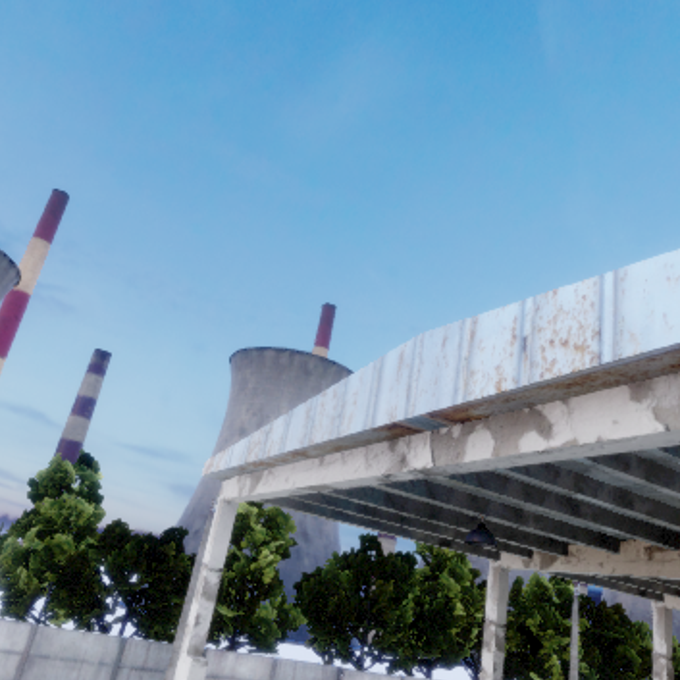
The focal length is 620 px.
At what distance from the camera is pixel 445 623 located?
28.9 m

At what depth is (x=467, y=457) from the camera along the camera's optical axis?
19.3 ft

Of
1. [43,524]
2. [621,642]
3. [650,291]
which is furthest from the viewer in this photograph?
[621,642]

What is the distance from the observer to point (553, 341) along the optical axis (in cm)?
480

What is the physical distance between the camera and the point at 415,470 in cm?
661

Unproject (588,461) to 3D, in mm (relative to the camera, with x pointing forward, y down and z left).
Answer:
(7340, 1469, -2979)

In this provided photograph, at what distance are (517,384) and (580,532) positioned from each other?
795 centimetres

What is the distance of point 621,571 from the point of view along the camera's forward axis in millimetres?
11759

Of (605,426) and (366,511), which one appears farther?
(366,511)

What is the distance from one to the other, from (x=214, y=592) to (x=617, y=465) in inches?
294

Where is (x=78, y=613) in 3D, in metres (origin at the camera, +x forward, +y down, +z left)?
(24.88, 11.15, 10.61)

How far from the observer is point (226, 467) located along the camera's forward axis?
11.0 meters

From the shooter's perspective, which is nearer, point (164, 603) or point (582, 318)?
point (582, 318)

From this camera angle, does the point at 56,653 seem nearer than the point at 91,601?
Yes

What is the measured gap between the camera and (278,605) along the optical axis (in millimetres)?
28162

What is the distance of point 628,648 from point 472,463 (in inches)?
1510

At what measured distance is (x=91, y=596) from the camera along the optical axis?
26520 mm

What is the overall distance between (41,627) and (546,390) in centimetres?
2189

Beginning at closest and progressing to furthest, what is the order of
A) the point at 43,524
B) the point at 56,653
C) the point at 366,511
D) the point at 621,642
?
the point at 366,511 → the point at 56,653 → the point at 43,524 → the point at 621,642

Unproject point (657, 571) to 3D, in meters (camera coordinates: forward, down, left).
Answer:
(11.13, 4.23, -5.80)

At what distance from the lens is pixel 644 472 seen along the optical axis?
25.3ft

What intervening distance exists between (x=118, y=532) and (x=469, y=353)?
2360cm

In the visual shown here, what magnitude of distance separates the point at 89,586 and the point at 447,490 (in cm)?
2022
